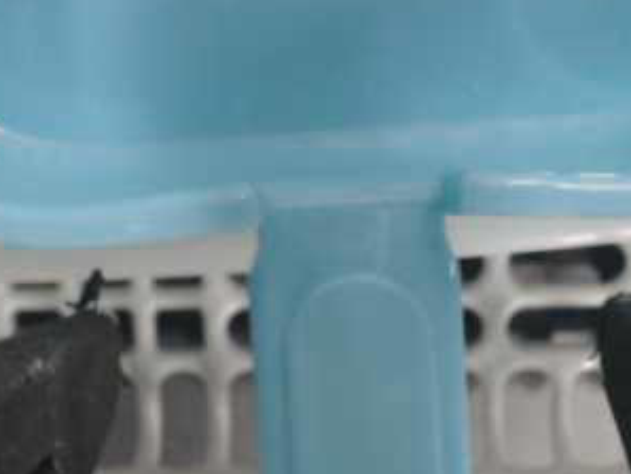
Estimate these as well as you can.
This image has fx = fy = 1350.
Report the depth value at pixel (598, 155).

About 16cm.

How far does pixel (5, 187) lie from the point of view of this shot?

Looks like 16cm.

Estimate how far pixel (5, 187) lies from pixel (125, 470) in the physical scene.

Roughly 12cm in a straight line.

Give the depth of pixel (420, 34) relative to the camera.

About 17cm from the camera.

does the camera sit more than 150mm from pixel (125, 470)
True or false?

true

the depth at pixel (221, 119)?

Looks like 18cm.

